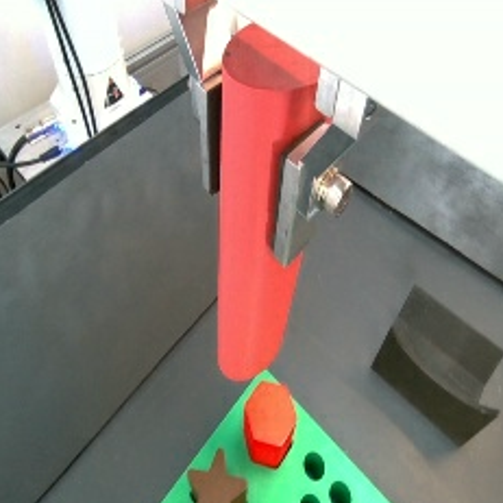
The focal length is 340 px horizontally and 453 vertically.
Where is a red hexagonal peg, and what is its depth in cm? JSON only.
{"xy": [268, 414], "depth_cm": 32.2}
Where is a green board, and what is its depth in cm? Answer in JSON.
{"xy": [319, 499], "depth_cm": 33.4}
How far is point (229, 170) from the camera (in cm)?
14.5
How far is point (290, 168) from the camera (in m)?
0.128
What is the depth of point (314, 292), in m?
0.514
